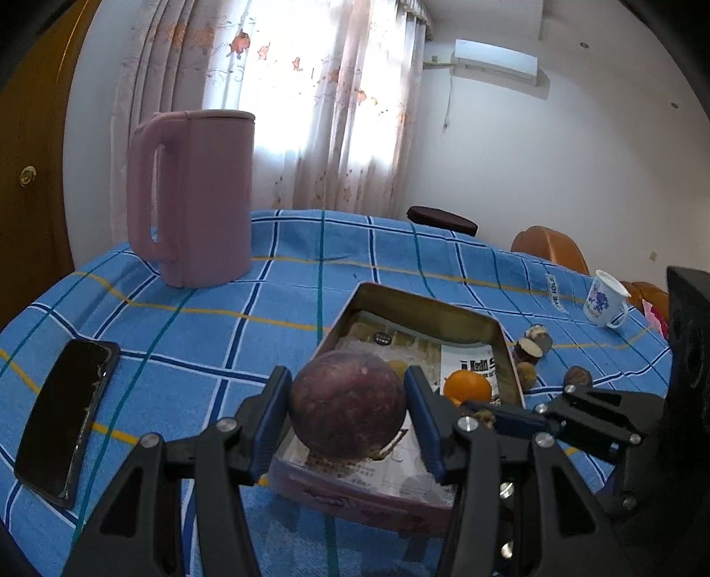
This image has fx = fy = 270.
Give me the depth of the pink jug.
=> 24.9 centimeters
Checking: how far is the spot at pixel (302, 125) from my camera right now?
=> 112.0 centimeters
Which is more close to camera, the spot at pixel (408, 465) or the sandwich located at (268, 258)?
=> This photo doesn't show any sandwich.
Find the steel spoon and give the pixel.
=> I can't see the steel spoon here.
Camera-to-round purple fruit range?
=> 9.3 centimeters
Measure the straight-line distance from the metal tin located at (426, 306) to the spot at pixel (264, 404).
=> 20.6 centimeters
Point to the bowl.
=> The camera can't see the bowl from here.
